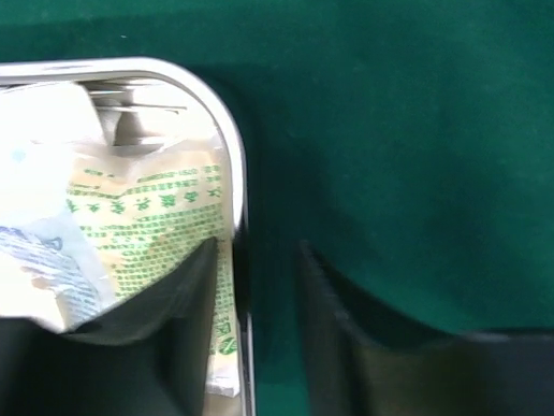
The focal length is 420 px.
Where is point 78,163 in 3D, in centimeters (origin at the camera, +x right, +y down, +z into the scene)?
(-6.2, -1.4, 12.9)

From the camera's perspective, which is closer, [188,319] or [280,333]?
[188,319]

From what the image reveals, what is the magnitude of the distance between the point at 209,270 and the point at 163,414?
0.191 feet

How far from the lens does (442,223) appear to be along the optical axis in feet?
0.489

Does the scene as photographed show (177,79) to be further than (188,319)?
Yes

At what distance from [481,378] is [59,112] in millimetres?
143

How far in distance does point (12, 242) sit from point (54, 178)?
0.035 meters

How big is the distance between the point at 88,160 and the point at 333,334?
0.307 ft

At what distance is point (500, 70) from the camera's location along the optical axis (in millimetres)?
129

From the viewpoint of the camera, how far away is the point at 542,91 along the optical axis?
12.9cm

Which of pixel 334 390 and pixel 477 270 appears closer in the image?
pixel 334 390

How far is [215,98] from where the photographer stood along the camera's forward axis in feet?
0.397

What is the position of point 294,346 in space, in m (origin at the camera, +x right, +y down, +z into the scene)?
(0.007, 0.059, 0.183)

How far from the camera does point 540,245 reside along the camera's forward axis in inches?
5.70

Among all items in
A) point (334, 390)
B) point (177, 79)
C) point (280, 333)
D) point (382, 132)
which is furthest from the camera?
point (280, 333)

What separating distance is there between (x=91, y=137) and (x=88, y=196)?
2.2 centimetres

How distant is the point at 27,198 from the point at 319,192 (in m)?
0.100

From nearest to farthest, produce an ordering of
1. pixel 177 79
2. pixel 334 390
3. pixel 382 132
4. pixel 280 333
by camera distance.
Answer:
pixel 334 390 → pixel 177 79 → pixel 382 132 → pixel 280 333

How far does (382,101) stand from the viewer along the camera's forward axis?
0.459 ft

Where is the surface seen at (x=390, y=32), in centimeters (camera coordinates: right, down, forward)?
(3.5, -5.5, 13.2)

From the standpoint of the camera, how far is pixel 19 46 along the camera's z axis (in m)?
0.162

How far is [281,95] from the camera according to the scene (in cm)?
14.7

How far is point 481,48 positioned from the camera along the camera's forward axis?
128 millimetres
